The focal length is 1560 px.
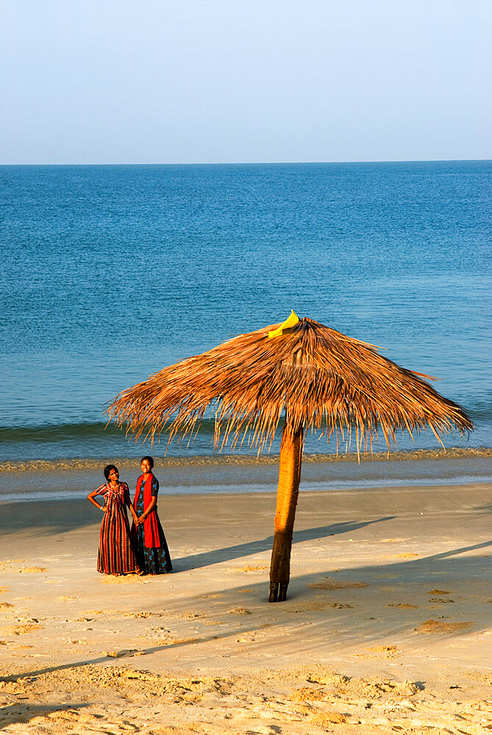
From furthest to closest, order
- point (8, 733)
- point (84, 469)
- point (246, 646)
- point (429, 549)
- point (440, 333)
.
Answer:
point (440, 333) → point (84, 469) → point (429, 549) → point (246, 646) → point (8, 733)

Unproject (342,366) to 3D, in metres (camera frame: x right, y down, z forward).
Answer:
(0.78, -0.01, 12.69)

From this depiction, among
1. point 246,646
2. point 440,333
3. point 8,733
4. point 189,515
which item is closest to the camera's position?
point 8,733

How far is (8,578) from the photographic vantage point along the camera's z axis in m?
16.3

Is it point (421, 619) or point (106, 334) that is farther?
point (106, 334)

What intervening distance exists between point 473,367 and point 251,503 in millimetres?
24554

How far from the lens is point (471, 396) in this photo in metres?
40.1

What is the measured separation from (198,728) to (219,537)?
37.1ft

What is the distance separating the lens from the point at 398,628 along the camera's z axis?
41.9ft

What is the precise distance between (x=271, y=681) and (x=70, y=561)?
305 inches

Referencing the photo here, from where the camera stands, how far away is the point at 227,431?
42.9 ft

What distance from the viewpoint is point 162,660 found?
11.3 meters

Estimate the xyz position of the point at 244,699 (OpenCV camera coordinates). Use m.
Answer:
(-0.01, 2.06, 9.69)

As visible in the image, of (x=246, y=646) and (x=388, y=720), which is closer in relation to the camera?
(x=388, y=720)

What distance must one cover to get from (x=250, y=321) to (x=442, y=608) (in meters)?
51.7

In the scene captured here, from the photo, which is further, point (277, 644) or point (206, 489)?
point (206, 489)

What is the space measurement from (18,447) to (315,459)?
248 inches

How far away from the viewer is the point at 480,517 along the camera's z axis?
73.2 feet

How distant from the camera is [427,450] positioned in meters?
31.0

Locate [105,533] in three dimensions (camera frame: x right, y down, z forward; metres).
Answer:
(-1.48, 1.74, 16.42)

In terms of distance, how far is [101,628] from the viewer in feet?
42.5

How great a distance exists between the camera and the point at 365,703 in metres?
9.63

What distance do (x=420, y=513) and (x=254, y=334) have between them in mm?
9651
